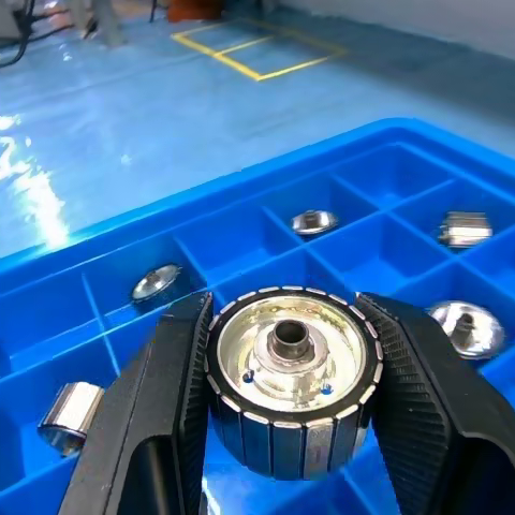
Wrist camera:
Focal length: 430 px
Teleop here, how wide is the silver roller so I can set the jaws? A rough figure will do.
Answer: 0.03 meters
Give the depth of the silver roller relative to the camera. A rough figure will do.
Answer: 0.08 meters
